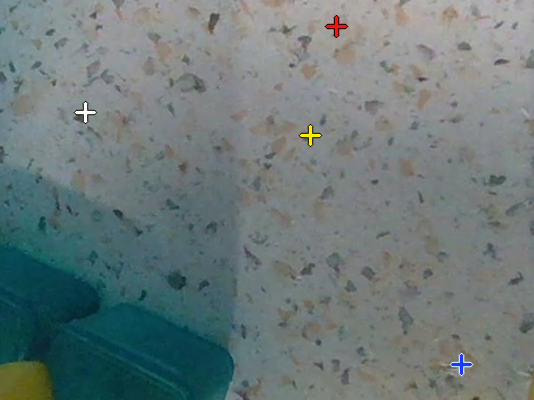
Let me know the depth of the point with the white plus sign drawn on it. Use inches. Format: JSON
{"result_in": 4.7}

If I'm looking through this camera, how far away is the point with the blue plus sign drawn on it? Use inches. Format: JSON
{"result_in": 4.0}

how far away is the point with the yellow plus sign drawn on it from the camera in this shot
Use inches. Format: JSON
{"result_in": 4.2}

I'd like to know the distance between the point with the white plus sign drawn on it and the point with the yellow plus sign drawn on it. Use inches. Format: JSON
{"result_in": 1.8}

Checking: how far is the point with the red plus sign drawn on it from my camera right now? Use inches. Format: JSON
{"result_in": 4.1}

